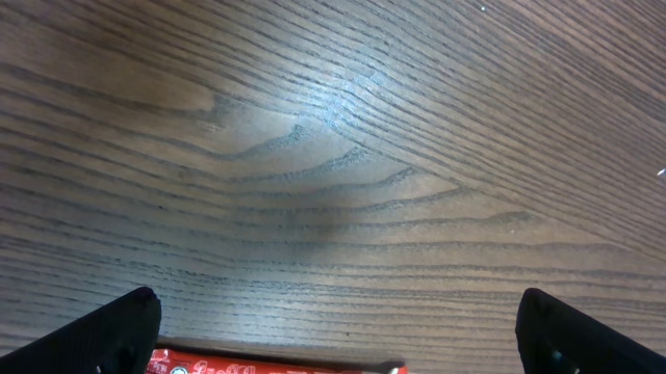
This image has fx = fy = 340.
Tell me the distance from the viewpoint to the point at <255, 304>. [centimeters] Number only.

17.2

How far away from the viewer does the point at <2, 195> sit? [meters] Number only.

0.132

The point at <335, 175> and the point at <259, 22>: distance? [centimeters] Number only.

7.5

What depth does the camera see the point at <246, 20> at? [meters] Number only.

0.138

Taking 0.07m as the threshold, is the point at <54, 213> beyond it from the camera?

yep

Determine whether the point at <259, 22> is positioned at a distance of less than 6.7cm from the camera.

nope

